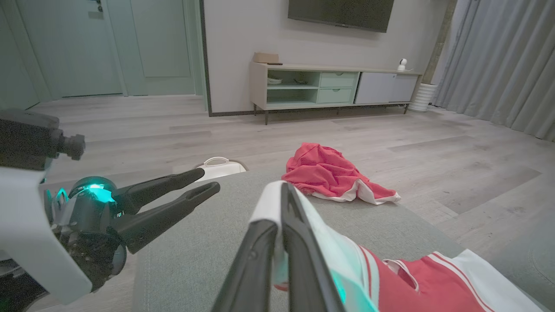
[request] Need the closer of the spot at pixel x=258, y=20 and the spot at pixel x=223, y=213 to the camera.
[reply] The spot at pixel x=223, y=213 is closest.
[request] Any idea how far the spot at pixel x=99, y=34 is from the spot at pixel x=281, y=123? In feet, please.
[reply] Approximately 7.4 ft.
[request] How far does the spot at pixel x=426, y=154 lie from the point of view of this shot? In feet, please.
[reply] It's roughly 5.3 ft from the lens.
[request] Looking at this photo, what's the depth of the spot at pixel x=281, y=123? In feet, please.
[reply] Roughly 6.8 ft.
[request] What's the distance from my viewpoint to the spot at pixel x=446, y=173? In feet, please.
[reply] The depth is 4.5 ft.
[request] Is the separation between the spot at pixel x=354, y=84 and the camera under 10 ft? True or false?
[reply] true
